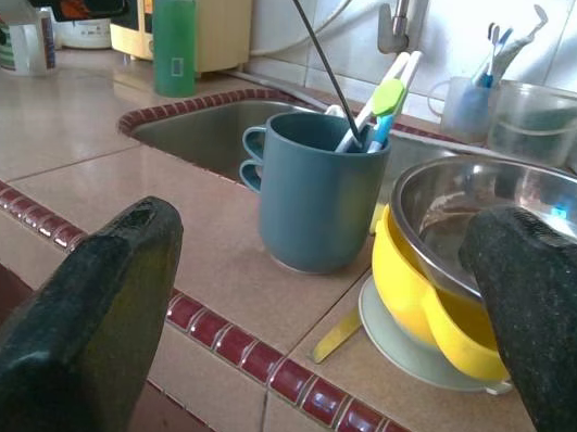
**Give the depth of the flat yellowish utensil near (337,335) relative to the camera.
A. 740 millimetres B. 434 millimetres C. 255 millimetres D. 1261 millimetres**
C

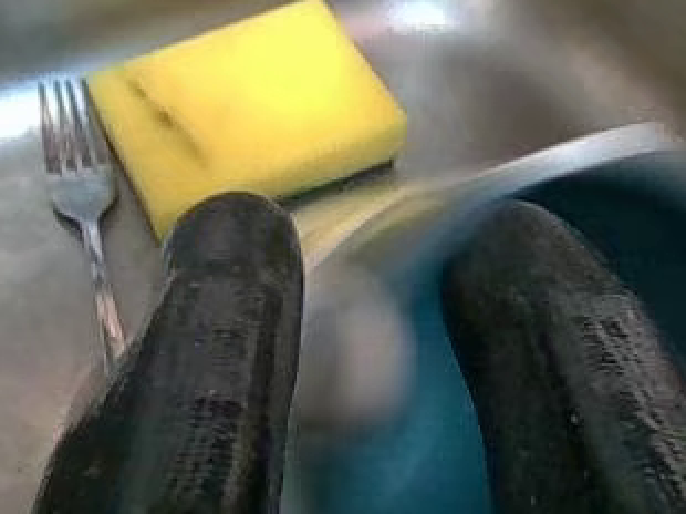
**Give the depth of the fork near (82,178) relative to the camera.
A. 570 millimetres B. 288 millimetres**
B

